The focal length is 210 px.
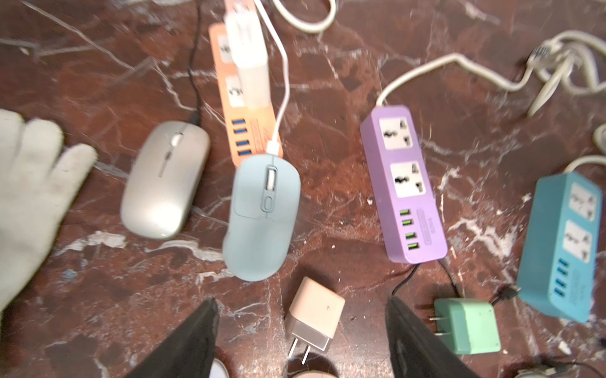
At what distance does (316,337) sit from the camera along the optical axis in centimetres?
18.0

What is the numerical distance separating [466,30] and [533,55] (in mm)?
105

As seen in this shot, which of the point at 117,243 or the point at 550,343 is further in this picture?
the point at 550,343

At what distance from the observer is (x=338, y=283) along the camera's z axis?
21.9 cm

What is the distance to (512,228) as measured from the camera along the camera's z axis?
26.6 centimetres

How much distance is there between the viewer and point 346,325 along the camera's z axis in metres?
0.211

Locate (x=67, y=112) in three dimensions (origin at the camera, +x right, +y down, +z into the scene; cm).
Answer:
(-23.9, -7.2, 21.7)

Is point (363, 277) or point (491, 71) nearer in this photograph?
point (363, 277)

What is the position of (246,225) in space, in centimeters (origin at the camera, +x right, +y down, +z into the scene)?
(-4.3, 2.8, 17.0)

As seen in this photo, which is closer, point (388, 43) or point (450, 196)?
point (450, 196)

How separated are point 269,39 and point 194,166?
0.612 feet

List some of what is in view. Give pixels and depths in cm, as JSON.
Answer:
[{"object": "plugged-in mouse", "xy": [262, 215], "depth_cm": 17.2}]

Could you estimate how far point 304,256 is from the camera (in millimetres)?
220

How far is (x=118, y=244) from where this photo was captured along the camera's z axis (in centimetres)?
19.7

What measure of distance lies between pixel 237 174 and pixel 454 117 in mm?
299

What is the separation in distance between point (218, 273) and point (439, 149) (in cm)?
29.7

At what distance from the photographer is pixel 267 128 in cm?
21.3

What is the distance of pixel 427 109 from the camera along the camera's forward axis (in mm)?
289
